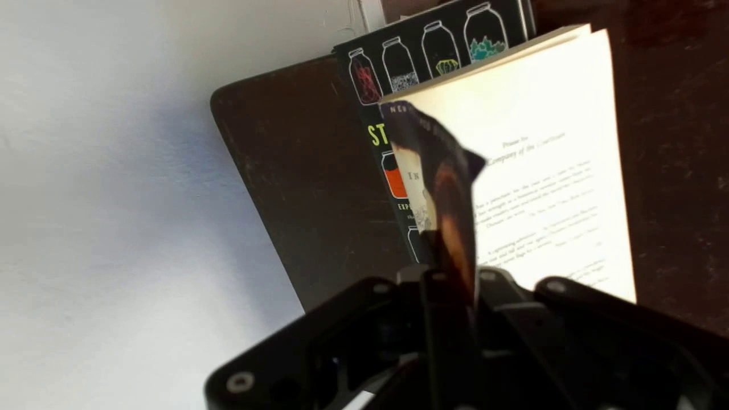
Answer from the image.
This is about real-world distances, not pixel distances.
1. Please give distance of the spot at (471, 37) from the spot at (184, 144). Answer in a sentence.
The actual distance between the spot at (471, 37) and the spot at (184, 144) is close to 606 mm.
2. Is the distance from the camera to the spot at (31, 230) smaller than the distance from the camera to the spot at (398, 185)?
No
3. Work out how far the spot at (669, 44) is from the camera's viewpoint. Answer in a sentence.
The distance between the camera and the spot at (669, 44) comes out to 240 mm.
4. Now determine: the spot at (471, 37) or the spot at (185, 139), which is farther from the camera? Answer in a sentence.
Of the two, the spot at (471, 37) and the spot at (185, 139), the farther is the spot at (185, 139).
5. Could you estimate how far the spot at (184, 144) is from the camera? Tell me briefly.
The scene depth at the spot at (184, 144) is 734 mm.
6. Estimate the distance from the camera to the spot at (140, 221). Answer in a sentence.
The spot at (140, 221) has a depth from the camera of 675 mm.
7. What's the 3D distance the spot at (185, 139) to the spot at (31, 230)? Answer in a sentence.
The distance separating the spot at (185, 139) and the spot at (31, 230) is roughly 266 mm.
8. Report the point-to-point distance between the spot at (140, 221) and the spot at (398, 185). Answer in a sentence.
From the spot at (140, 221) to the spot at (398, 185) it is 499 mm.
